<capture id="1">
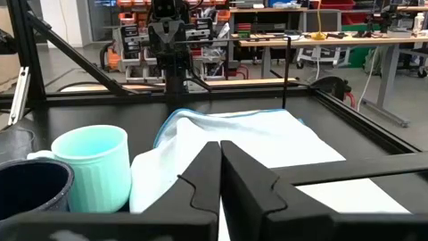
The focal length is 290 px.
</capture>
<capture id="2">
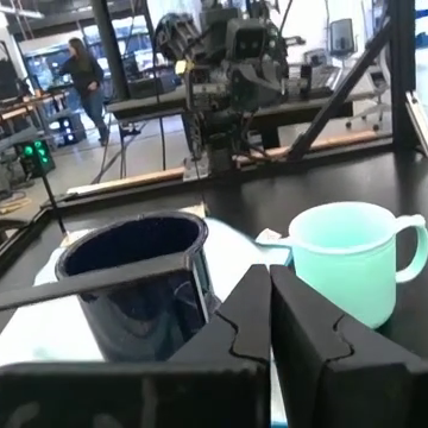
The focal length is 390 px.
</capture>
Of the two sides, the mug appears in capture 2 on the left.
